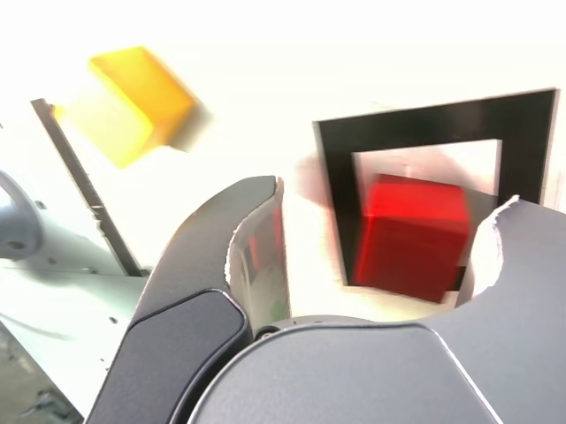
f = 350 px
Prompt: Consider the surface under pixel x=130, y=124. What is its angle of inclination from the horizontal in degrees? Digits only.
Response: 3

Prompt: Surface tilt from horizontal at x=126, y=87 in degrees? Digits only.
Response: 89

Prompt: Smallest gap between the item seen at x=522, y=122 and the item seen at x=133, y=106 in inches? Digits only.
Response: 2.6

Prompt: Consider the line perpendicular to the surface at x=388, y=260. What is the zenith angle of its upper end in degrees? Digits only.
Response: 4

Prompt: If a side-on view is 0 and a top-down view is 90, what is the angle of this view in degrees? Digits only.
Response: 53

